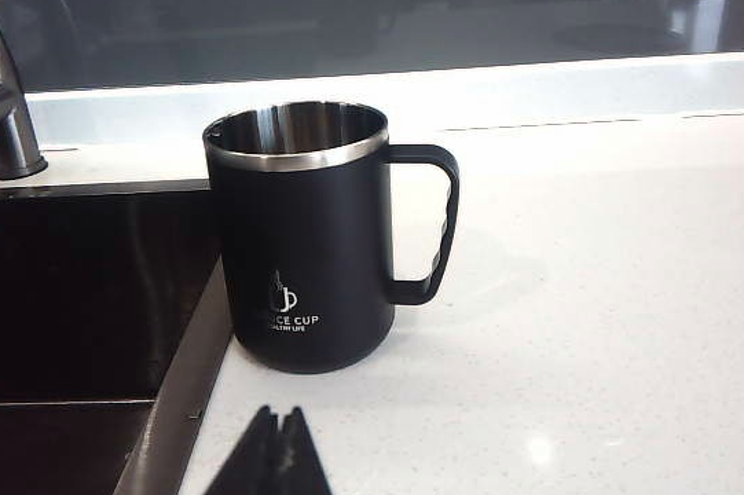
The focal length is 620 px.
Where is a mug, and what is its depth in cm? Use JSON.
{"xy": [299, 171], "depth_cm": 22.5}
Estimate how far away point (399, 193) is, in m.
0.466
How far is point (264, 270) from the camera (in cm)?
24.3
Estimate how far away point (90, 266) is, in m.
0.472
